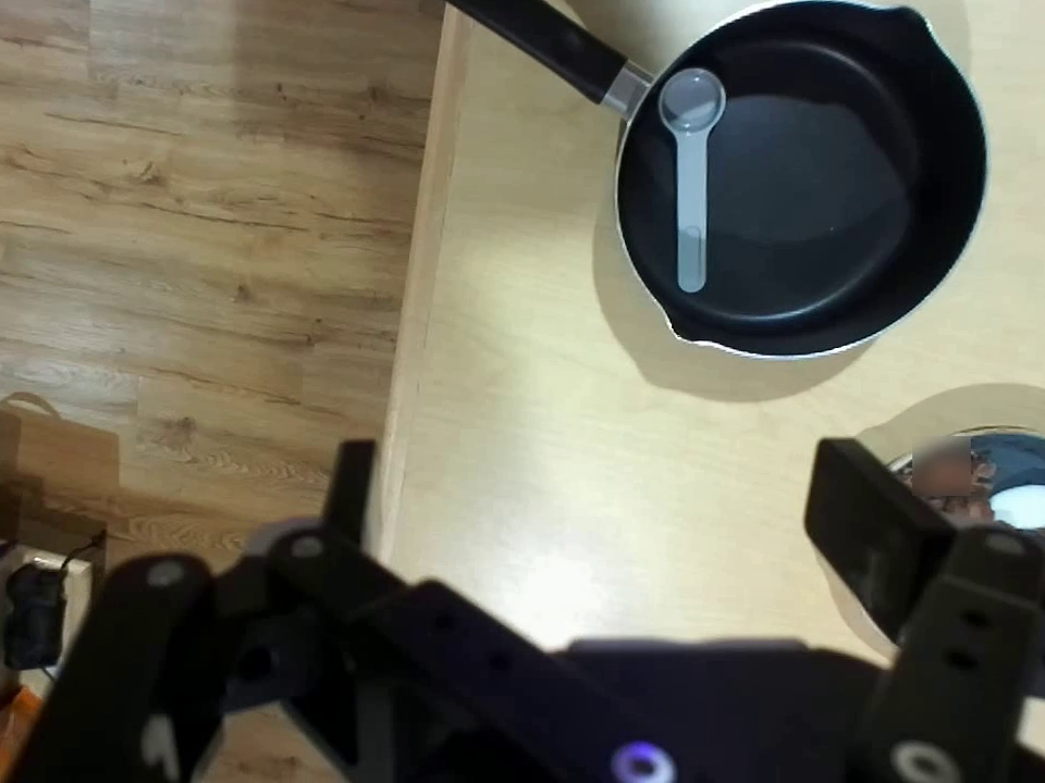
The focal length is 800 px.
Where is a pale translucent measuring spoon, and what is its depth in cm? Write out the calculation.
Pixel: (693, 94)
Edges: (692, 69), (692, 291)
Size in pixels = 291 − 69 = 222 px
Real size ≈ 14.7 cm
Depth = focal length × real size ÷ size in pixels = 800 × 14.7 ÷ 222 = 53.0 cm
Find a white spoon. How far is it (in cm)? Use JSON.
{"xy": [1033, 507], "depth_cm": 54.6}
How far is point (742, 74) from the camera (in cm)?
52.4
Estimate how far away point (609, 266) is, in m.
0.575
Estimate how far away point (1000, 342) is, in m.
0.542
